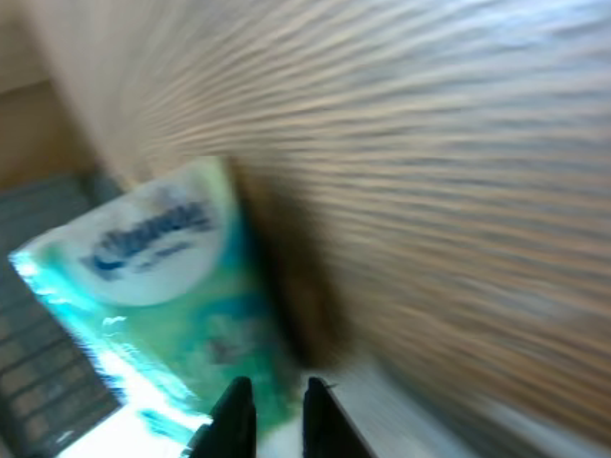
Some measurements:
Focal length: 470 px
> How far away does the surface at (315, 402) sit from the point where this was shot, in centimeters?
8.0 centimeters
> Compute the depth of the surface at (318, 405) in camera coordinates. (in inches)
3.1 inches
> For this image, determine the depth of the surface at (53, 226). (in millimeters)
601 millimeters
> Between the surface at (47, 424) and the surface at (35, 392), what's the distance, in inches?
1.9 inches
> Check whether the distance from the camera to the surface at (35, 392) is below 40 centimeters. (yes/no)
no
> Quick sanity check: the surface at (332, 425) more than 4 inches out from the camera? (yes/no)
no
